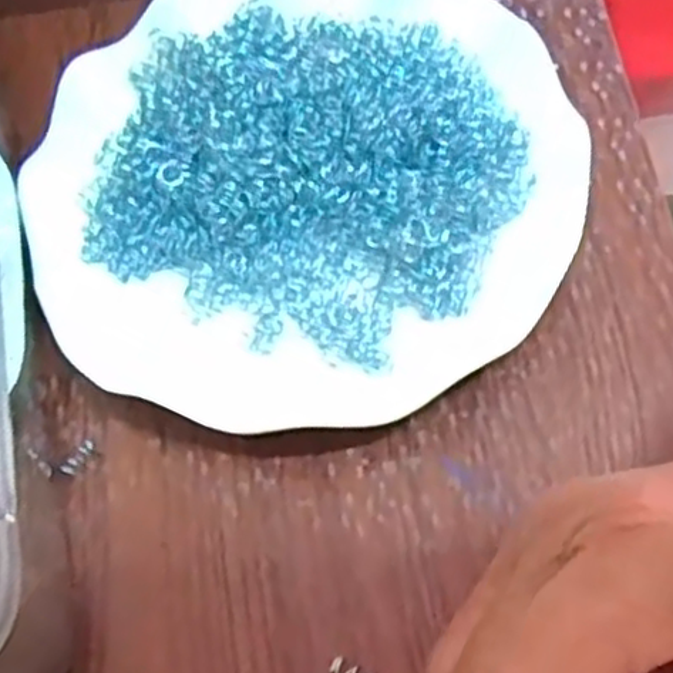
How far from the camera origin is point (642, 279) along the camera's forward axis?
1.004 ft

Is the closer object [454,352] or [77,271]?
[454,352]

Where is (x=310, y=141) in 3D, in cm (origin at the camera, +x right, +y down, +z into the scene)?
(-0.8, -6.5, 30.4)

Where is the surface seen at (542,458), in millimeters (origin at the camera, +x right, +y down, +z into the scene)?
(65, 38, 281)

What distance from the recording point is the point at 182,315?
30.3 cm

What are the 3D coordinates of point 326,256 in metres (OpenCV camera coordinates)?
(-0.003, -0.027, 0.304)

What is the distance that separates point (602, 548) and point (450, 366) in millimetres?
111

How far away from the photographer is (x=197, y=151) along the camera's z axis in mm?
302

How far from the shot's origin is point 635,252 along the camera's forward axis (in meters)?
0.311

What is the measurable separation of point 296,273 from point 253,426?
5.9cm

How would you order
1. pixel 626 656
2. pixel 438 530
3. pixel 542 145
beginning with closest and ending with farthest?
pixel 626 656 → pixel 438 530 → pixel 542 145

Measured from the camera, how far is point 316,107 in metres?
0.308

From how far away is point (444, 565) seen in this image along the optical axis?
26.7 centimetres

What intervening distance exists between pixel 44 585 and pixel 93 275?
100 millimetres

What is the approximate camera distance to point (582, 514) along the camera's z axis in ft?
0.584

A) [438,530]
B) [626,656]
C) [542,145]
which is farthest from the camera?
[542,145]

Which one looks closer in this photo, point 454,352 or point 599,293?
point 454,352

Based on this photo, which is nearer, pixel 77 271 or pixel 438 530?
pixel 438 530

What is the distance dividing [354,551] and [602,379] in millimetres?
98

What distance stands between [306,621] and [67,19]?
264 mm

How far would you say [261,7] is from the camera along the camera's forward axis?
339 millimetres

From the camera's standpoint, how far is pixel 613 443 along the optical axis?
0.281m

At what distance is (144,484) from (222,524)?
2.9 cm
